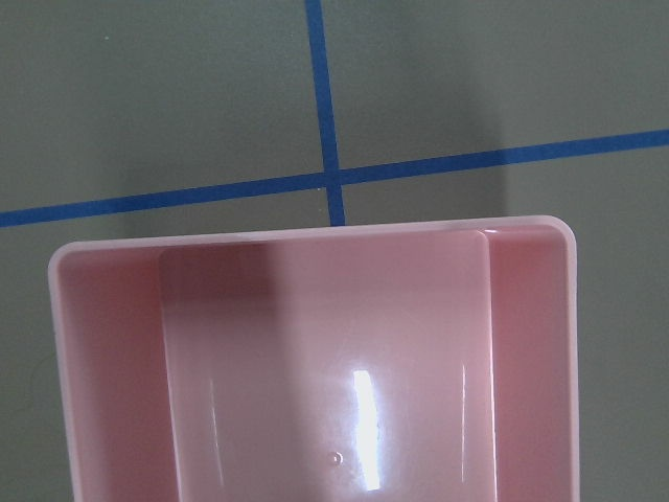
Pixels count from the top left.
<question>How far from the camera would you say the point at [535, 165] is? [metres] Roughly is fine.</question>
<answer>0.31 m</answer>
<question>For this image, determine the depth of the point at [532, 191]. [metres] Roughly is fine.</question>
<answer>0.32 m</answer>
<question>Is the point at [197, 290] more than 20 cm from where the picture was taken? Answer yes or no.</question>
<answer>Yes</answer>
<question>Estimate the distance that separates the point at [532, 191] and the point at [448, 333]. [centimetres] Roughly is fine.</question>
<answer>11 cm</answer>
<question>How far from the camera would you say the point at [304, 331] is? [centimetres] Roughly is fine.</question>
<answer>33 cm</answer>
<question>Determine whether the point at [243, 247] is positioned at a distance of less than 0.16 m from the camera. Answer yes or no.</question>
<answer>No</answer>
